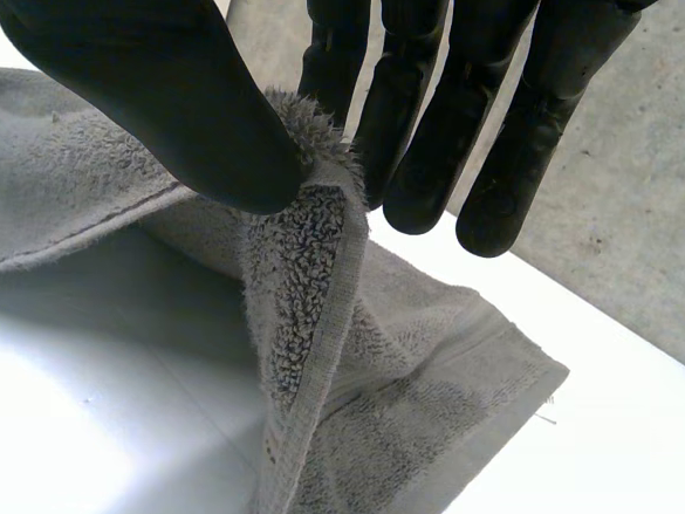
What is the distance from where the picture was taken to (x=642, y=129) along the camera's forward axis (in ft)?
1.81

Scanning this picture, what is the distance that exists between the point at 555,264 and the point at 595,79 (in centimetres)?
24.6

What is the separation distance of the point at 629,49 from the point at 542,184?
0.19 m

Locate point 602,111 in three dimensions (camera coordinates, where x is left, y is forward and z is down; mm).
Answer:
(-330, 573, -184)

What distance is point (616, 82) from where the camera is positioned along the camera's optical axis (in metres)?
0.56

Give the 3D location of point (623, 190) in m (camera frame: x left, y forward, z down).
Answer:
(-0.357, 0.577, -0.085)

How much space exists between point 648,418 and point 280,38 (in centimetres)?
80.3

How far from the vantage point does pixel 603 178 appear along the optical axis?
586mm

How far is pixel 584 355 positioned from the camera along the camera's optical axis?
1.676 feet

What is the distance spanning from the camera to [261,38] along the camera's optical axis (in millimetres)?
865

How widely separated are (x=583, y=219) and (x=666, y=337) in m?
0.18

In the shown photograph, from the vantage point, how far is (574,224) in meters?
0.62

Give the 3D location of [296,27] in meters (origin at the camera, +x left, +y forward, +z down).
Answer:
(0.082, 0.816, -0.413)

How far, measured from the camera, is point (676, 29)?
0.52m

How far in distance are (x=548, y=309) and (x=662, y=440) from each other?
17.4 centimetres

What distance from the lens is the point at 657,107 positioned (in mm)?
540

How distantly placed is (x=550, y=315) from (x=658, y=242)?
6.65 inches

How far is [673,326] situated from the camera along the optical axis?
1.883ft
